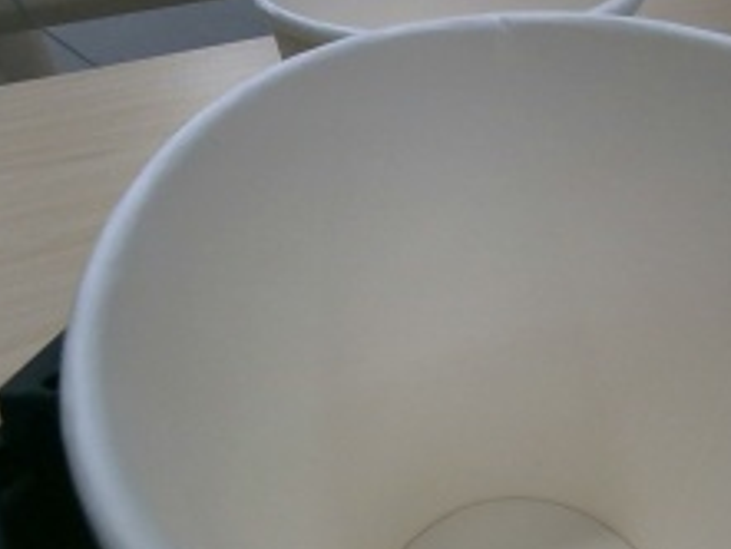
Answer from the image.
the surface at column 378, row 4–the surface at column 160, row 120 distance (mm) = 201
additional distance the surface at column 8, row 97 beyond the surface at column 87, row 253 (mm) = 123
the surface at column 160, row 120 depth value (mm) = 357
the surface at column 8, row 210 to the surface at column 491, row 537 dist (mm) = 245
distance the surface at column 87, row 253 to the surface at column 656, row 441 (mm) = 222
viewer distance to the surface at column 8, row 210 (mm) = 306
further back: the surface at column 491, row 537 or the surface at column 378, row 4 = surface at column 378, row 4
